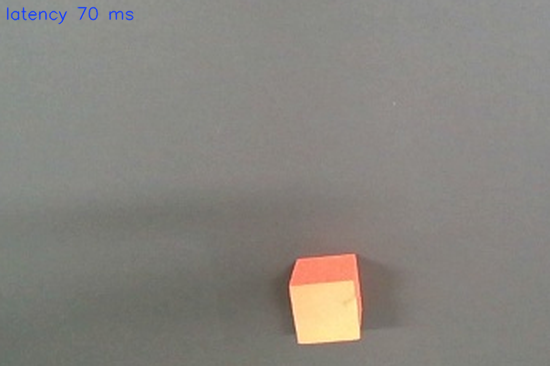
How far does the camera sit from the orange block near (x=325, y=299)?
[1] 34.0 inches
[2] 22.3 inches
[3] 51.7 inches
[2] 22.3 inches
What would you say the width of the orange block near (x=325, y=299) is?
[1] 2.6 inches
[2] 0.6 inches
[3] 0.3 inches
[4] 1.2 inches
[1] 2.6 inches
